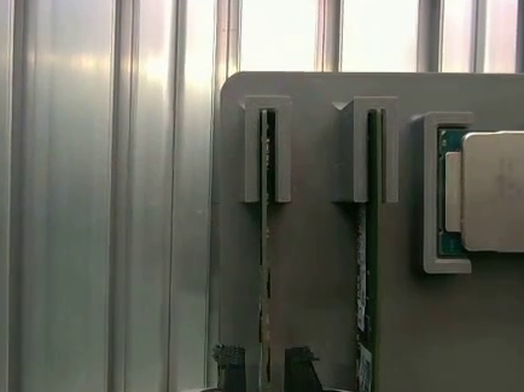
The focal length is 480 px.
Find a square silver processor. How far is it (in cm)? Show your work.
Position in the image: (513, 170)
Edge pixels: (514, 132), (514, 251)
Size in pixels = 251 - 132 = 119 px
Actual size ≈ 4.2 cm
Distance = focal length × actual size / size in pixels = 480 × 4.2 / 119 = 16.9 cm
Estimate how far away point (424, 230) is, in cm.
17.1
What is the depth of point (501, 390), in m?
0.18
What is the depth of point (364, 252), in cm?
16.9
